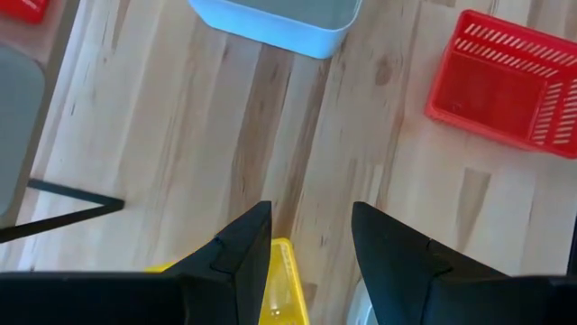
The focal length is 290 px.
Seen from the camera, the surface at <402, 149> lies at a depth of 34.6 cm.
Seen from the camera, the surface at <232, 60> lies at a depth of 35.9 cm.
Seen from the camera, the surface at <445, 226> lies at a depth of 33.9 cm.
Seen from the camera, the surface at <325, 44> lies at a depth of 31.2 cm.
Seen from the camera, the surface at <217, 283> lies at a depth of 4.7 cm.
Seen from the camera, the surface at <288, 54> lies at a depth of 35.7 cm.
